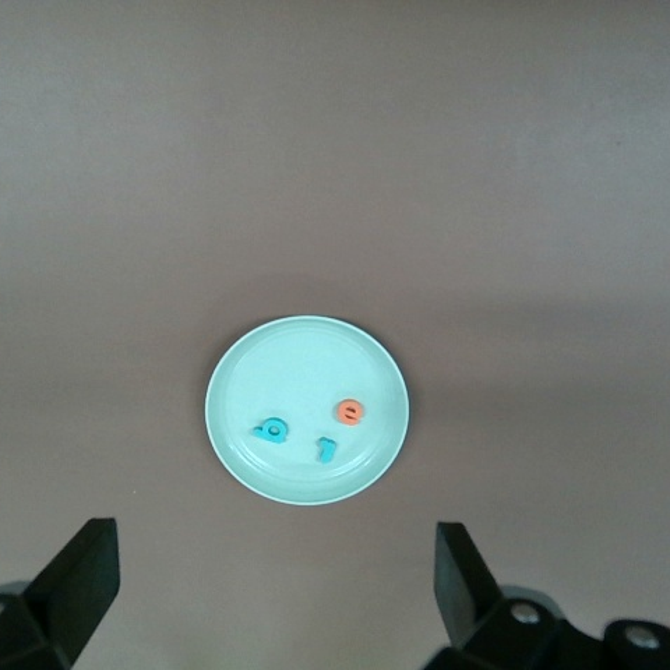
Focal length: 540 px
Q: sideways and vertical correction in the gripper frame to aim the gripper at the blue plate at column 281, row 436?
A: Go 0.9 in left and 3.3 in down.
